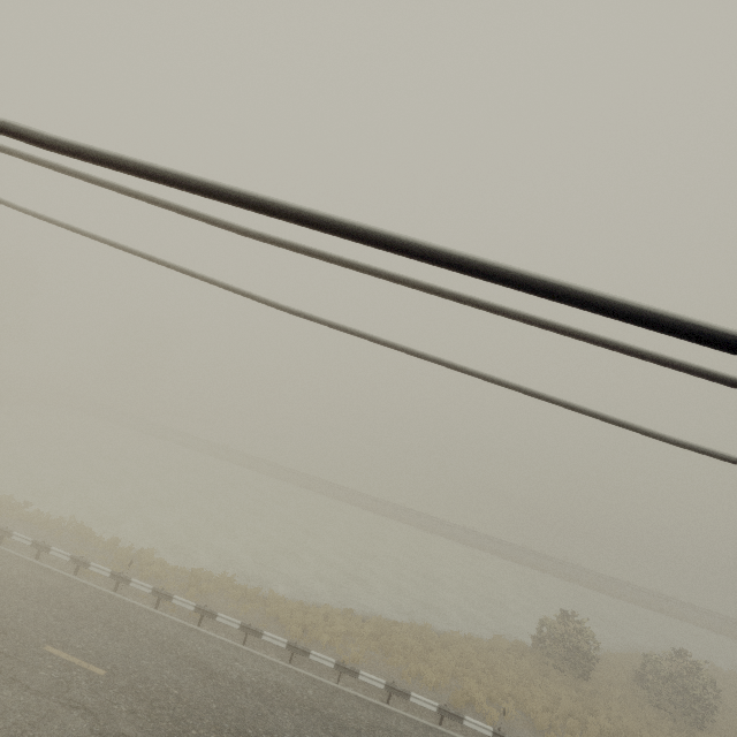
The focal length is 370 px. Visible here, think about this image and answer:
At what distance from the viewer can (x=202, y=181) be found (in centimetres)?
142

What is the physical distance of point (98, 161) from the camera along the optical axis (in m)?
1.54

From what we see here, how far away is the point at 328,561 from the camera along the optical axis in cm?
2662

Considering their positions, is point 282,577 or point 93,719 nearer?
point 93,719

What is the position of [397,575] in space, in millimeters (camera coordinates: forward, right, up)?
(27688, 2206, -15531)

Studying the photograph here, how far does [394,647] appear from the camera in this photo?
664 inches

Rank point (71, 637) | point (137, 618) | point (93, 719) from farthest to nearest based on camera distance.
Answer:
point (137, 618), point (71, 637), point (93, 719)

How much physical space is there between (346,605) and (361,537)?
1326cm

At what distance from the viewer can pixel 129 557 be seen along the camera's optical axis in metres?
18.1

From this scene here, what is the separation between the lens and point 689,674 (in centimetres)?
1817

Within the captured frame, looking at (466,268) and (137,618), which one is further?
(137,618)

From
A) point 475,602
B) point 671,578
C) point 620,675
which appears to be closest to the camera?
point 620,675

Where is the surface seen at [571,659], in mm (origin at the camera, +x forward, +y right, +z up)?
(21172, 11678, -16706)

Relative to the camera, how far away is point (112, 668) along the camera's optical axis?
1175 centimetres

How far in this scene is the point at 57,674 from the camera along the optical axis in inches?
433

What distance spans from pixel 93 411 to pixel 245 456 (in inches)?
860

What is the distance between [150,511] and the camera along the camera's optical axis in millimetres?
26141

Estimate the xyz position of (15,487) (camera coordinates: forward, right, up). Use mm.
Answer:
(23703, -22703, -7666)

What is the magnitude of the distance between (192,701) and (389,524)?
103 ft

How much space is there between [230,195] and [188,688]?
16040 mm

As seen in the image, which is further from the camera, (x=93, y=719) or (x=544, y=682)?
(x=544, y=682)
